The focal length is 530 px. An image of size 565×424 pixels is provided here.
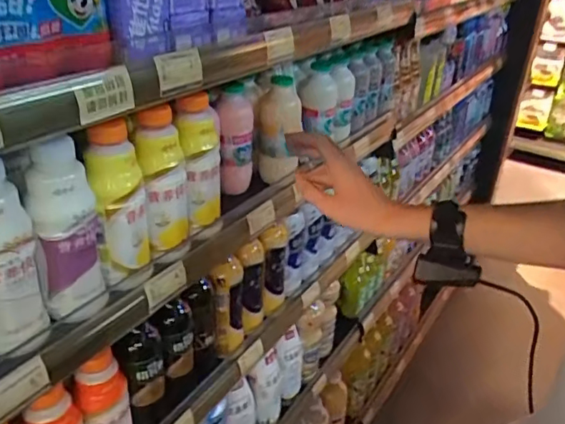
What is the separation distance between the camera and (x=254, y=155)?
2.780 ft

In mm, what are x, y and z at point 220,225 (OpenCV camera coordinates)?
(-84, 18, 719)

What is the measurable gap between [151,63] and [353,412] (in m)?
1.342

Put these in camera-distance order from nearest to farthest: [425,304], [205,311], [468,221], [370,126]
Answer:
[468,221] → [205,311] → [370,126] → [425,304]

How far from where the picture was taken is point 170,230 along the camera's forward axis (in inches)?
25.89

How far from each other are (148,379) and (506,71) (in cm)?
188.4

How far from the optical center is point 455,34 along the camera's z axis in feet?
4.880

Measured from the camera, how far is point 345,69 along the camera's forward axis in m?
0.941

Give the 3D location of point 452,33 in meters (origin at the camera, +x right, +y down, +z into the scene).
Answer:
(0.467, -0.490, 1.462)

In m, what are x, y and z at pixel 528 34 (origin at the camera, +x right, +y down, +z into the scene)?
(0.969, -0.699, 2.100)

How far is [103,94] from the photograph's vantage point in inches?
18.95

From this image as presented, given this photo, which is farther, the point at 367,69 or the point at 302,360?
the point at 302,360

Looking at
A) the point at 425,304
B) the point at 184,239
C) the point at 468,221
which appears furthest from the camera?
the point at 425,304

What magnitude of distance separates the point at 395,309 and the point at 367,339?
192 mm

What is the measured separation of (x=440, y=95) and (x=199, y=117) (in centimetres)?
99.0

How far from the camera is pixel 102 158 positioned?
1.744 ft

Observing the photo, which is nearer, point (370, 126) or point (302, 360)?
point (370, 126)

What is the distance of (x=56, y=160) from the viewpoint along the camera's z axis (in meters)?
0.493

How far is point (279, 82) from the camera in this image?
0.826 m

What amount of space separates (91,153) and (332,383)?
3.541ft

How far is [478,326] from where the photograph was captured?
1.929 meters

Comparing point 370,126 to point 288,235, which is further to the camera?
point 370,126

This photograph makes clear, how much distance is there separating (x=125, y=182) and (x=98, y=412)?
299mm
